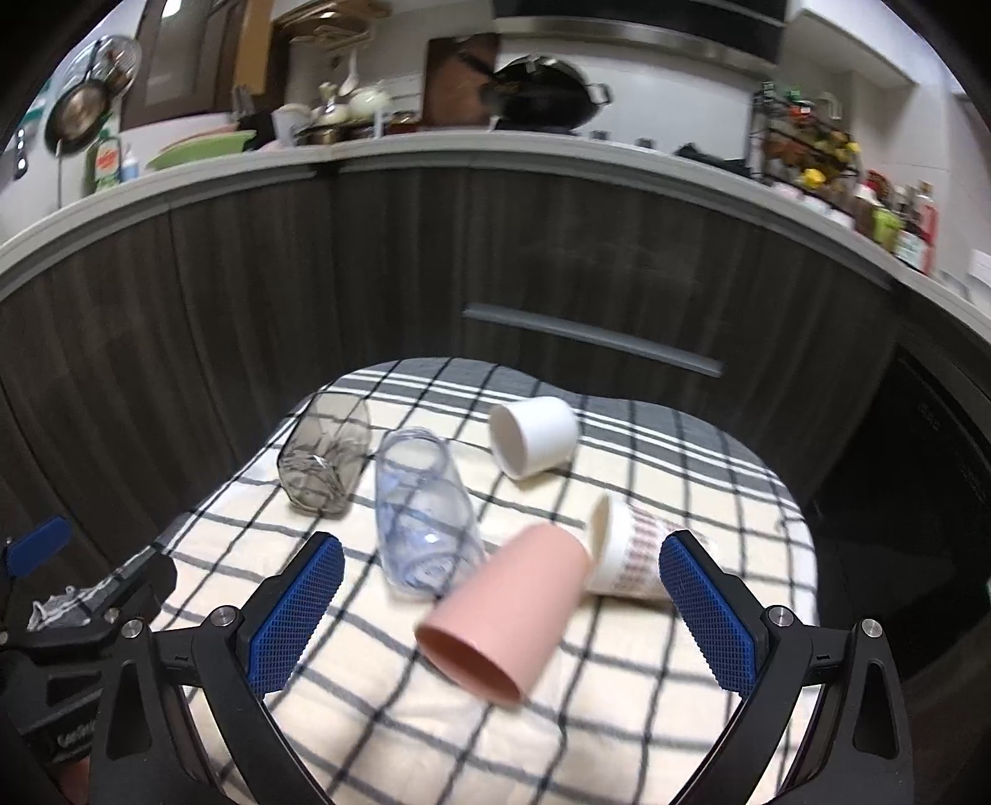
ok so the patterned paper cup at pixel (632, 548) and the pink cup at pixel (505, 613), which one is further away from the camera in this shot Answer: the patterned paper cup
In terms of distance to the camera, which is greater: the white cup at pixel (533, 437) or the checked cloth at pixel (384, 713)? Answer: the white cup
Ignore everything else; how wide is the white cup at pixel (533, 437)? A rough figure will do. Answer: about 82 millimeters
